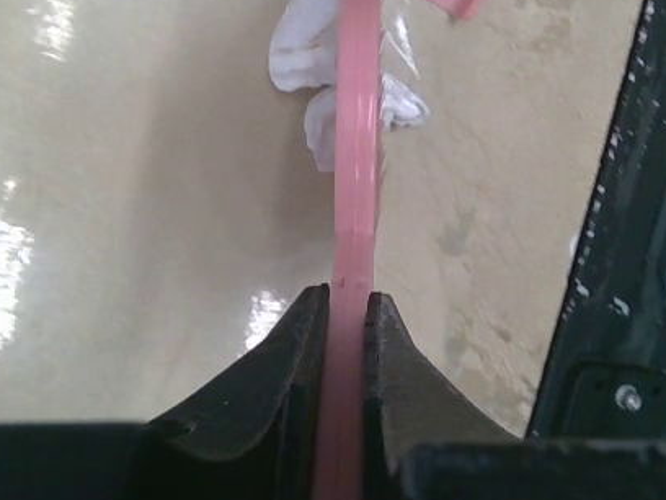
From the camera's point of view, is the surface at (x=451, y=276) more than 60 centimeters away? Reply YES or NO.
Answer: NO
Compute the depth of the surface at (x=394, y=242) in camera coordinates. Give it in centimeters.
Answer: 29.3 centimeters
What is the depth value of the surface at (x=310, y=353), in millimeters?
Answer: 108 millimeters
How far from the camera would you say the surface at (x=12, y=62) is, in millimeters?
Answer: 234 millimeters
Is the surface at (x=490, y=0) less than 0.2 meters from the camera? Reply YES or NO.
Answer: NO
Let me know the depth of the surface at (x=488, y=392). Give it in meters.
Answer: 0.328 meters
